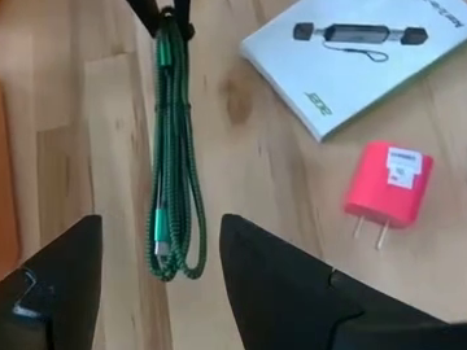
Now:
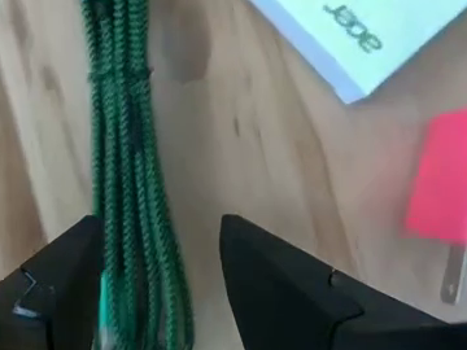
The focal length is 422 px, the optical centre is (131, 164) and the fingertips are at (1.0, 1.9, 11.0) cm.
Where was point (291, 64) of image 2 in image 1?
[292, 121]
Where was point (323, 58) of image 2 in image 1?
[303, 118]
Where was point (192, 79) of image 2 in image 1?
[238, 124]
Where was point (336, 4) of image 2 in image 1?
[310, 92]
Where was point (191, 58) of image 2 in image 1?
[240, 114]
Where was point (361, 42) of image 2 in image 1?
[321, 110]
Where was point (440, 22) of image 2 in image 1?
[363, 104]
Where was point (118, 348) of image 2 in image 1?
[169, 249]
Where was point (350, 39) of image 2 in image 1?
[316, 109]
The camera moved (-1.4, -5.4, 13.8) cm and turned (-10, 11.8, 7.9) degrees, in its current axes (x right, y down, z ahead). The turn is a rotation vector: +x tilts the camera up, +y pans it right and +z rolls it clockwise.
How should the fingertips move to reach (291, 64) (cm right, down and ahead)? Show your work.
In image 1: (292, 121)
Lens distortion: small
Corrected for the turn = (292, 121) rotated by (10, -11.8, -7.9) degrees = (190, 33)
Disparity in x = 190 − 291 = -101 px
Pixels from centre = 190 − 131 = 59 px
Depth = (focal length × move right − pixels from centre × move ahead) ÷ disparity = (422 × (-1.4) − 59 × 13.8) ÷ (-101) = (-590.8 − 814.2) ÷ (-101) = -1405 ÷ (-101) = 13.9 cm
Right of the camera = (x − centre x) × depth ÷ focal length = (291 − 131) × 13.9 ÷ 422 = 5.3 cm
Down from the camera = (y − centre y) × depth ÷ focal length = (64 − 164) × 13.9 ÷ 422 = -3.3 cm
From the fingertips = (right, down, depth) − fingertips = (5.3, -3.3, 13.9) − (1.0, 1.9, 11.0) = (4.3, -5.2, 2.9) cm
If I closed now, would that point be between the fingertips? no
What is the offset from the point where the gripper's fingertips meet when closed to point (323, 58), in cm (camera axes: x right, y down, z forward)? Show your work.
In image 1: (303, 118)
Lens distortion: small
Corrected for the turn = (303, 118) rotated by (10, -11.8, -7.9) degrees = (200, 29)
Disparity in x = 200 − 323 = -123 px
Pixels from centre = 200 − 131 = 69 px
Depth = (focal length × move right − pixels from centre × move ahead) ÷ disparity = (422 × (-1.4) − 69 × 13.8) ÷ (-123) = (-590.8 − 952.2) ÷ (-123) = -1543 ÷ (-123) = 12.5 cm
Right of the camera = (x − centre x) × depth ÷ focal length = (323 − 131) × 12.5 ÷ 422 = 5.7 cm
Down from the camera = (y − centre y) × depth ÷ focal length = (58 − 164) × 12.5 ÷ 422 = -3.1 cm
From the fingertips = (right, down, depth) − fingertips = (5.7, -3.1, 12.5) − (1.0, 1.9, 11.0) = (4.7, -5.0, 1.5) cm
If I closed now, would that point be between the fingertips? no
